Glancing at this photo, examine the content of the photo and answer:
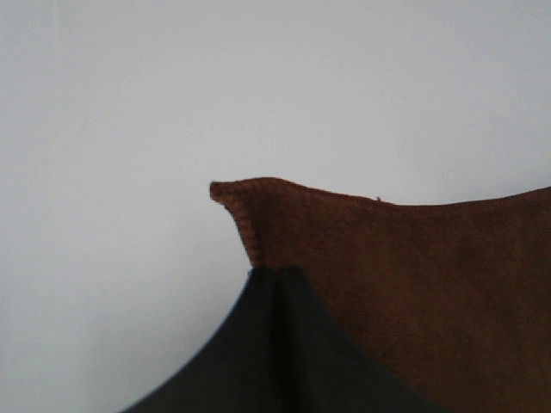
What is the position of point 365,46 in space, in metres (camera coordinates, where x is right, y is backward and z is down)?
(0.106, -0.495, -0.164)

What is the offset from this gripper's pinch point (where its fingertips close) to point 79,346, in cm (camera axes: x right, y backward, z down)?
(-10.3, -10.8, 5.3)

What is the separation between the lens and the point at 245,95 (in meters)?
0.411

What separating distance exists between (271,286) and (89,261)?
0.661ft

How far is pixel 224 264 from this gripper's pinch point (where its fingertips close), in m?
0.152

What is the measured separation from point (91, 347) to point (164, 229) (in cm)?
8.5

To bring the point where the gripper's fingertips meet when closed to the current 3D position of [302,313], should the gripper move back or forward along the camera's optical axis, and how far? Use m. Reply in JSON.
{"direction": "back", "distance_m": 0.030}

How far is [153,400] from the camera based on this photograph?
6.1 cm

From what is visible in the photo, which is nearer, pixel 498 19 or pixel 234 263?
pixel 234 263

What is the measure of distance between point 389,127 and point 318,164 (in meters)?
0.085

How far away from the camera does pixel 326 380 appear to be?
6.7cm

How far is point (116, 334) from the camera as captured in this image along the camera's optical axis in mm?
234

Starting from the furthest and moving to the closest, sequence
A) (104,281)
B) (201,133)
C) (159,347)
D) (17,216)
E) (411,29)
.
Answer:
(411,29), (201,133), (17,216), (104,281), (159,347)

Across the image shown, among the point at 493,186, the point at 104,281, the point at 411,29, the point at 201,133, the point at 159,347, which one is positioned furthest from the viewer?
the point at 411,29

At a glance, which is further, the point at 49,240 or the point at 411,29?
the point at 411,29

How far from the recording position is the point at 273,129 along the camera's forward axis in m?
0.373

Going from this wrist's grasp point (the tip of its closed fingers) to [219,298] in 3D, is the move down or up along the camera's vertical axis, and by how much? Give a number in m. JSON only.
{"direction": "down", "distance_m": 0.034}

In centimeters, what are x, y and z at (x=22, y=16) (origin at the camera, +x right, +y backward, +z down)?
(-30.6, -52.3, -20.9)

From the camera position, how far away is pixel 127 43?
1.580ft

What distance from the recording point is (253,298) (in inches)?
3.83

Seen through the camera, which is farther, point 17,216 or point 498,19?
point 498,19

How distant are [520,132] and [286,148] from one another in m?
0.210

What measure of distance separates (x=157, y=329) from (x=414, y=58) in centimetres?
39.3

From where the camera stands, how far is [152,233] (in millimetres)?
285

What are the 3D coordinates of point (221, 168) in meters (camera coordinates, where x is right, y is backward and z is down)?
(-0.041, -0.335, -0.015)

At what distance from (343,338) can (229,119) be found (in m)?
0.319

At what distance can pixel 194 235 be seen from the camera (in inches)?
11.22
